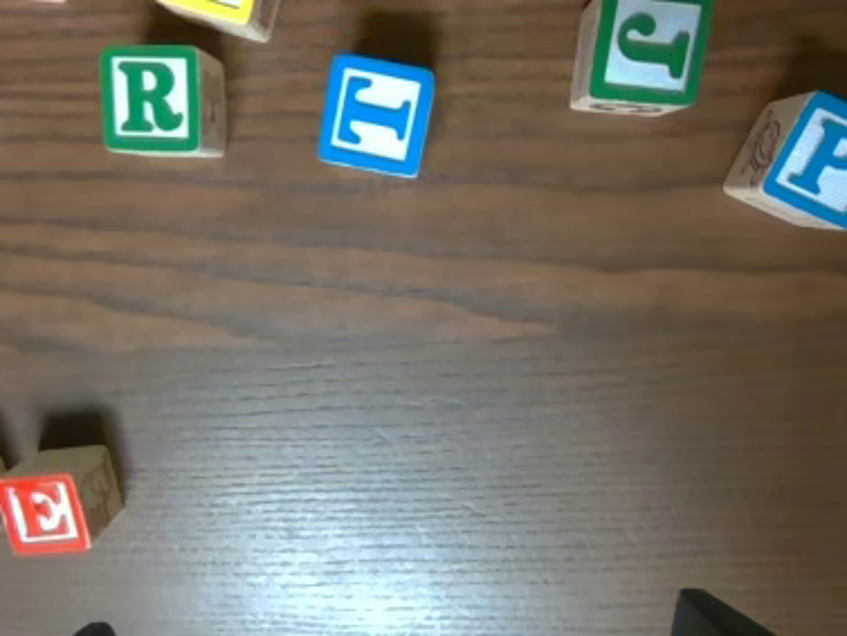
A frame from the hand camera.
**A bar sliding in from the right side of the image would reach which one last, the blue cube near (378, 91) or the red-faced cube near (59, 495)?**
the red-faced cube

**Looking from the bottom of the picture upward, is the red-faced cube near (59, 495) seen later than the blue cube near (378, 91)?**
no

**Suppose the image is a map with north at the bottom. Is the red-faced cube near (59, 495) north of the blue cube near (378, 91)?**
yes

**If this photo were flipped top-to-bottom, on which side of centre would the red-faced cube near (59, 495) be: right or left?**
left

